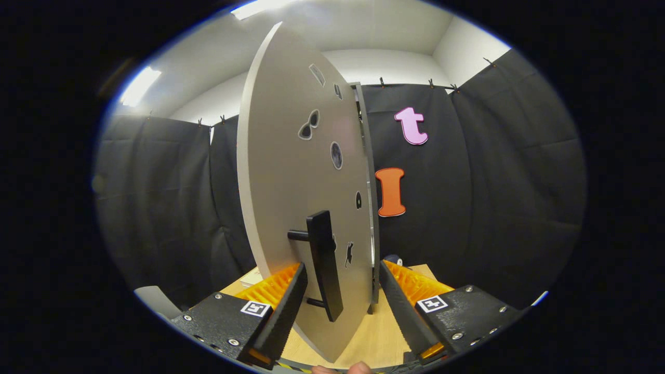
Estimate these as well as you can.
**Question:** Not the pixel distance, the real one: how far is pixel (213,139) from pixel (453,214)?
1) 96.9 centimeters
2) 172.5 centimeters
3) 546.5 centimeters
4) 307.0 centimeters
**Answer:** 2) 172.5 centimeters

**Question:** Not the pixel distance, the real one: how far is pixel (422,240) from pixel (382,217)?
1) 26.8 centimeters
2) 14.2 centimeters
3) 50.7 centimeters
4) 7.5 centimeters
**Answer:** 1) 26.8 centimeters

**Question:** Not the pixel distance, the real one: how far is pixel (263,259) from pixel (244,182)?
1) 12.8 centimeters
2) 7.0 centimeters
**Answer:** 2) 7.0 centimeters

